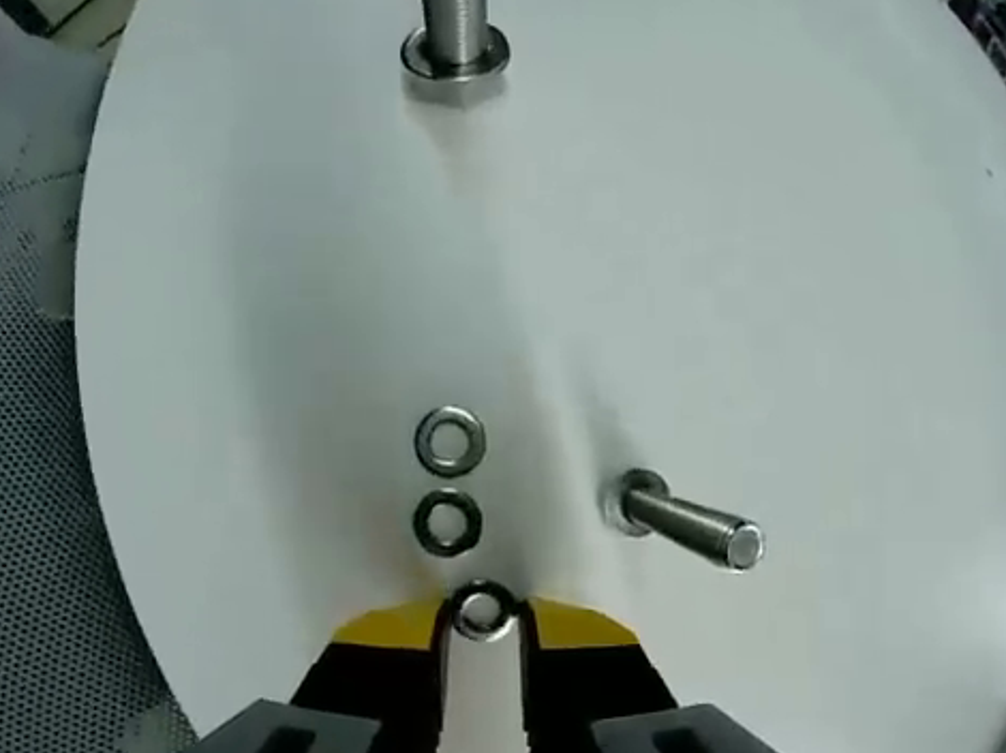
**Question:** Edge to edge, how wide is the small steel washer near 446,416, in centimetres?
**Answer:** 1.9 cm

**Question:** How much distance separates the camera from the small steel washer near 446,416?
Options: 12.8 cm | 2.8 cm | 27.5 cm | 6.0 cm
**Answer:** 12.8 cm

